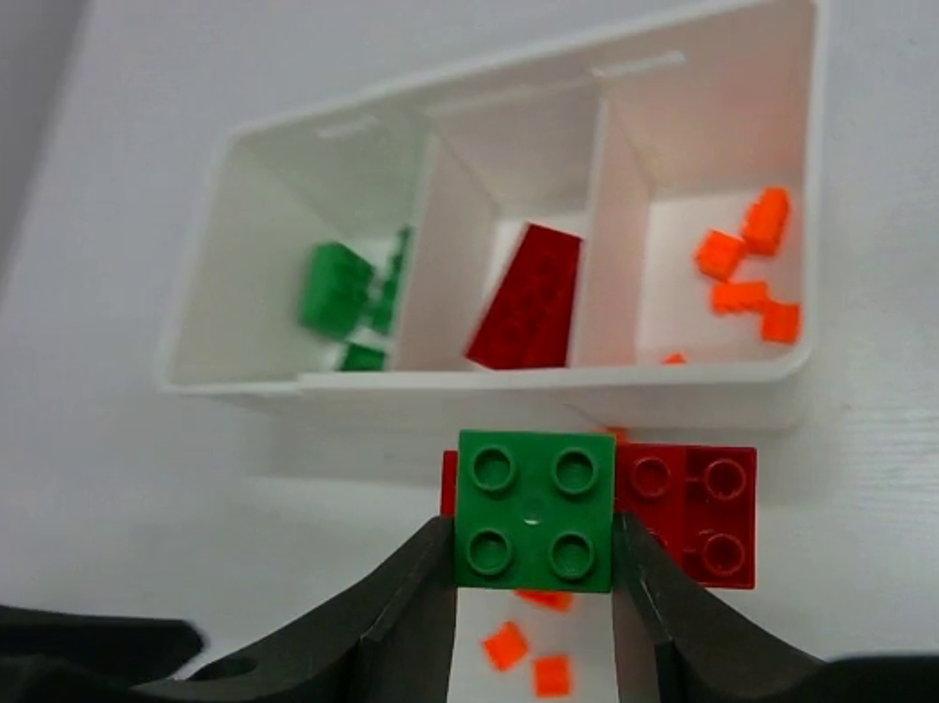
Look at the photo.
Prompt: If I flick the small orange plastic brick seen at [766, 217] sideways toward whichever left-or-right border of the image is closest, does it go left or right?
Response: right

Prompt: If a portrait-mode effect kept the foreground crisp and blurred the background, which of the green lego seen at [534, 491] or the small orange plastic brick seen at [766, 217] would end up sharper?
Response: the green lego

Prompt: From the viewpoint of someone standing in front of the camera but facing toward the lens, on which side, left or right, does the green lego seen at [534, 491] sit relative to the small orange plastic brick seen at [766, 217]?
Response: right

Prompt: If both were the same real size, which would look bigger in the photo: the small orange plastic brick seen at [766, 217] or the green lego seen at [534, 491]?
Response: the green lego

